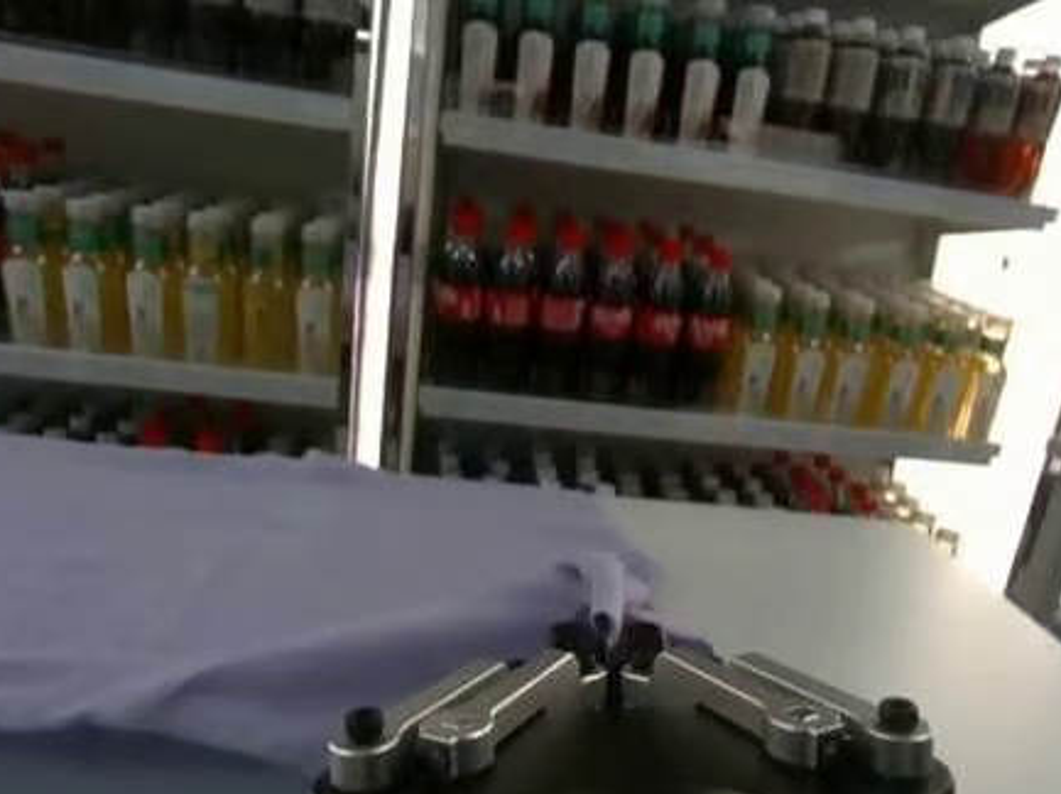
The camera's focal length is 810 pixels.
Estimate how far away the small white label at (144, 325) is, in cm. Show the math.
Physical span ≈ 10.9 cm
Endpoints: (144, 273), (144, 356)
Apparent span = 356 - 273 = 83 px
Distance from the camera = focal length · physical span / apparent span = 810 · 10.9 / 83 = 106.4 cm
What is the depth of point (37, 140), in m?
1.163
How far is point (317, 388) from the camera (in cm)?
108.7
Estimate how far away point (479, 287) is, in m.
1.107
